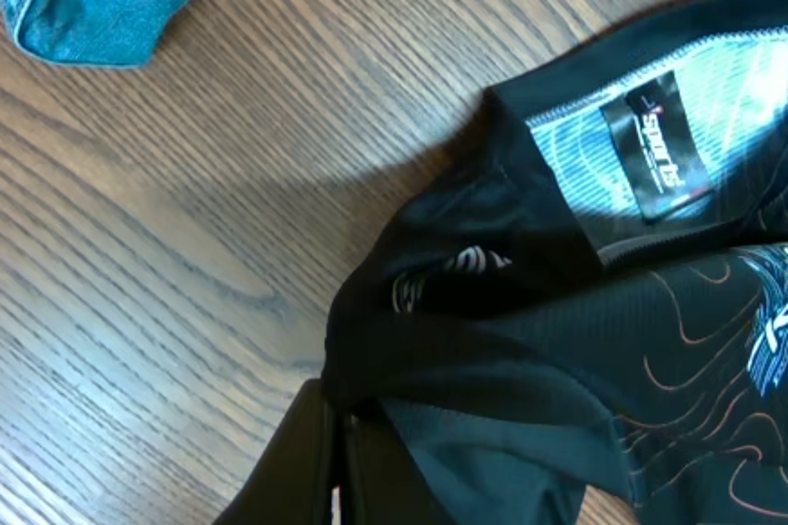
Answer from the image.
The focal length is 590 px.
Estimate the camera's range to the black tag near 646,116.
The depth is 22.3 centimeters.
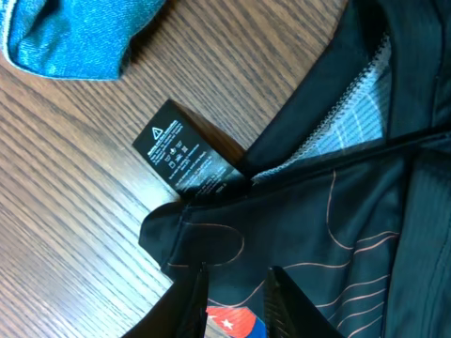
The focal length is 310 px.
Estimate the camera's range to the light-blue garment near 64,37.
The depth is 11.6 centimeters.
